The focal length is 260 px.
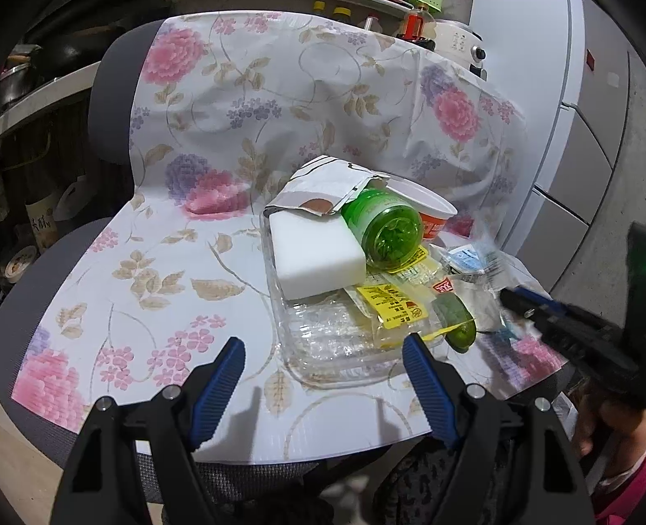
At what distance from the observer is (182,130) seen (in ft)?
0.983

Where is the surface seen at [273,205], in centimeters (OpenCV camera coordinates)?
(-5.5, -6.4, 27.7)

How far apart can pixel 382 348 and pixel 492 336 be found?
0.160 m

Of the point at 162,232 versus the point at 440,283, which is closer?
the point at 440,283

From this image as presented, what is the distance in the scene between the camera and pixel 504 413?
0.193 feet

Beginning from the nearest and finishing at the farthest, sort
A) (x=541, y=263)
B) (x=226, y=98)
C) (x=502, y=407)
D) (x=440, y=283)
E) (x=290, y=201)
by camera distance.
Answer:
1. (x=502, y=407)
2. (x=440, y=283)
3. (x=290, y=201)
4. (x=226, y=98)
5. (x=541, y=263)

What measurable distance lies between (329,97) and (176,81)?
234 mm

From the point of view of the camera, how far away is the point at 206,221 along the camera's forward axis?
0.337m

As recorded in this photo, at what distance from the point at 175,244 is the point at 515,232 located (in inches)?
30.34

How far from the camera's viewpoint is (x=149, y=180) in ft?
1.094

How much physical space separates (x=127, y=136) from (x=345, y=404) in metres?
0.454

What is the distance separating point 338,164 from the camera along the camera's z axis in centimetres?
30.5

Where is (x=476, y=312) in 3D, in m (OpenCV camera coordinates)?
(0.169, 0.052, 0.242)

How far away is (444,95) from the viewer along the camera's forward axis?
0.359 meters

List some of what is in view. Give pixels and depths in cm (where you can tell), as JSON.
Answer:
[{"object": "floral cloth", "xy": [156, 286], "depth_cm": 21.5}, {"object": "clear plastic tray", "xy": [336, 349]}, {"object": "white foam block", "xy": [315, 257], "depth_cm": 20.2}, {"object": "green plastic bottle", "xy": [384, 228], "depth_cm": 21.6}]

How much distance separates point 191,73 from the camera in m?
0.264

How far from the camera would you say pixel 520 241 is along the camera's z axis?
544 millimetres
